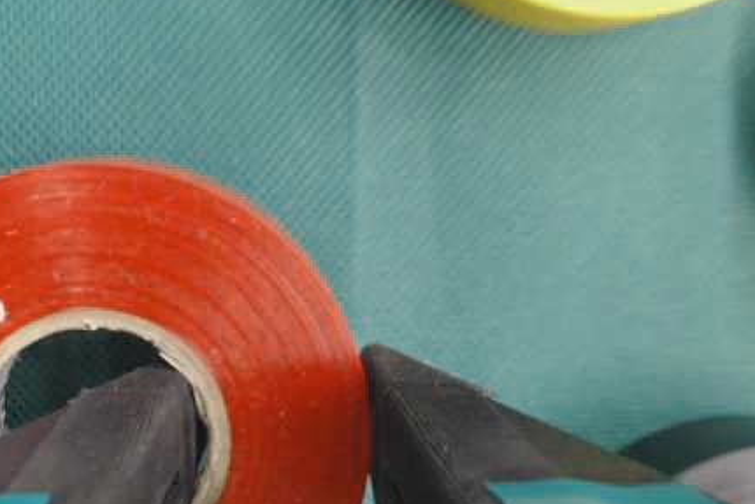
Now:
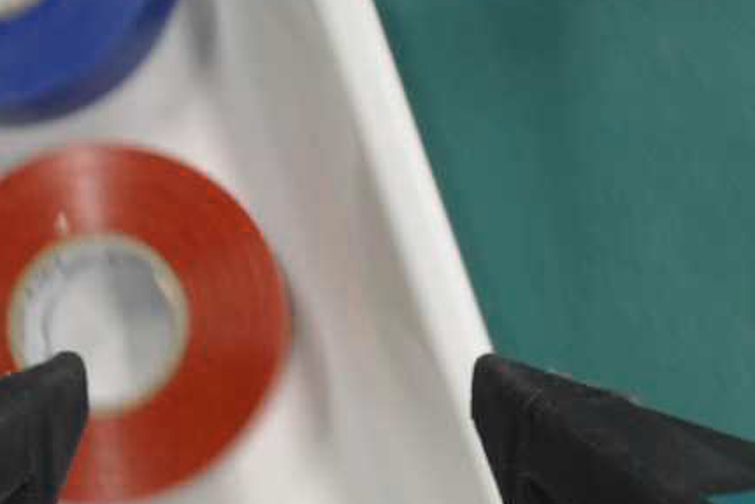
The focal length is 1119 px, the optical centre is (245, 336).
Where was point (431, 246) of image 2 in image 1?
out of view
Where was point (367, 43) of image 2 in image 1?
out of view
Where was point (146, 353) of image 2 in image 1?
out of view
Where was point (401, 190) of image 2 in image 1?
out of view
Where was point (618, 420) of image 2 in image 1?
on the gripper
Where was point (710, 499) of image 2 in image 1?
on the gripper
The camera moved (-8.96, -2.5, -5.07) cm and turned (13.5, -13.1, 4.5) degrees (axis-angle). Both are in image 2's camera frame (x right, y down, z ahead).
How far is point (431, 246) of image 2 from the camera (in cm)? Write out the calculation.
Match in image 1: out of view, so can't triangulate
Estimated depth ≈ 19.5 cm
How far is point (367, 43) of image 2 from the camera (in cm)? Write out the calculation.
Match in image 1: out of view, so can't triangulate
Estimated depth ≈ 22.0 cm
